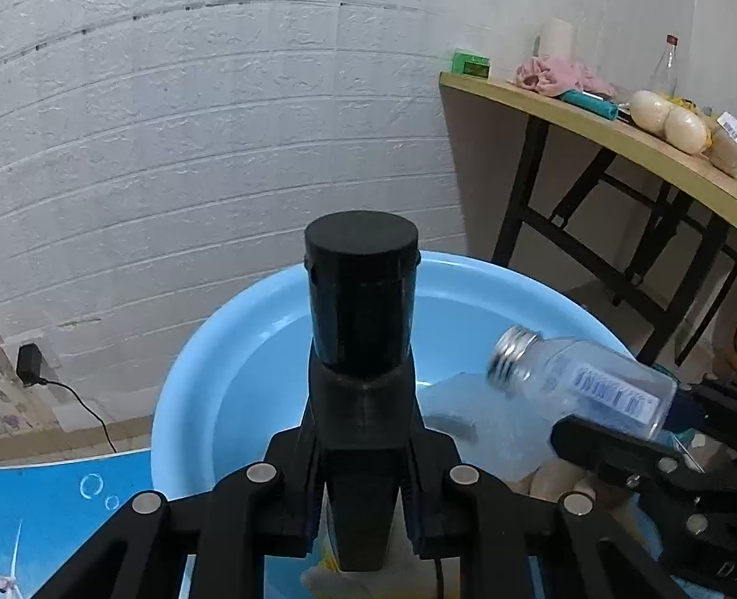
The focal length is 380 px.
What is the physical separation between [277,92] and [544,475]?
565 mm

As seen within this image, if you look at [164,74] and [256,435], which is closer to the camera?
[256,435]

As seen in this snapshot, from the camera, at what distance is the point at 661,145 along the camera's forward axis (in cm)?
36.4

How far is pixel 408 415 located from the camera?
0.268ft

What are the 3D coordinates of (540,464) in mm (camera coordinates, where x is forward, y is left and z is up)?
(141, -74, -71)

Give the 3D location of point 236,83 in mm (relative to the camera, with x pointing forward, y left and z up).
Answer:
(461, 189, 311)

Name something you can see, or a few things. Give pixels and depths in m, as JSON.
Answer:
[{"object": "blue basin", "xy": [209, 383], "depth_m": 0.176}, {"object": "black bottle", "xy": [361, 296], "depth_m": 0.071}]

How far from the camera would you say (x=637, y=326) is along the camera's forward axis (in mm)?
1231

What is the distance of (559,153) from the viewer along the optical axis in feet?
2.204

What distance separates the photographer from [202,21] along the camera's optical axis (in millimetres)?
379

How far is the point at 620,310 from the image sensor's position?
4.262 feet

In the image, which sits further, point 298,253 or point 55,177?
point 298,253

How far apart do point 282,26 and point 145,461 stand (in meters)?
0.551

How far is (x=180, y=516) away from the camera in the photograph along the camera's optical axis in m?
0.064

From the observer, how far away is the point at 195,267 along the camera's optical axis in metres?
0.606

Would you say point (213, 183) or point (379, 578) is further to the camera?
point (213, 183)

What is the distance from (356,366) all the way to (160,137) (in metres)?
0.538

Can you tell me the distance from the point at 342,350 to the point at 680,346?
1637 millimetres
